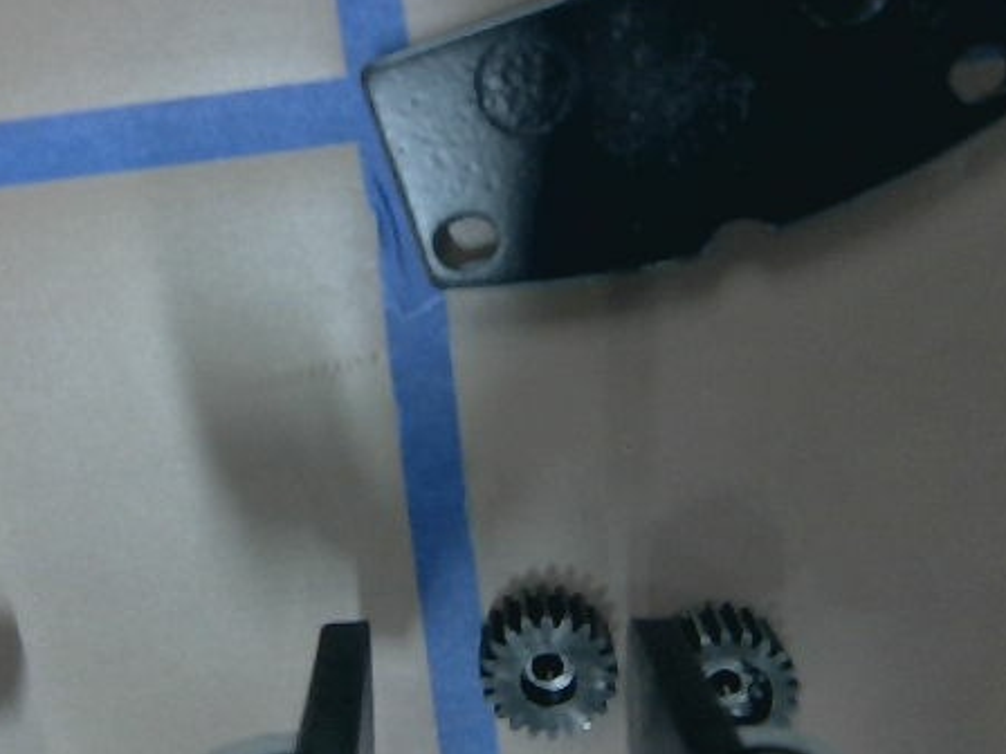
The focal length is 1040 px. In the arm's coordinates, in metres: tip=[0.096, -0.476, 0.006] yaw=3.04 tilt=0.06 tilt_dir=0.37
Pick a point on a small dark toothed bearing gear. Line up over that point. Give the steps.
Small dark toothed bearing gear: at (549, 651)
Spot straight below the gripper: (496, 655)
Error right in the picture ≈ 0.009 m
Error up in the picture ≈ 0.001 m
Picture right, in the arm's axes = (cos(yaw), sin(yaw)) = (cos(3.04), sin(3.04)) = (-0.995, 0.101)
Picture up, in the arm's axes = (-sin(yaw), cos(yaw)) = (-0.101, -0.995)
Move = error right · picture right + error up · picture up = 0.009 · (-0.995, 0.101) + 0.001 · (-0.101, -0.995) = (-0.009, 0.000) m
Goal = tip + move = (0.096, -0.476) + (-0.009, 0.000) = (0.087, -0.476) m
Length of the move = √((-0.009)² + 0.000²) = 0.009 m
Already lined up (within 0.02 m)? 0.009 < 0.02, so yes
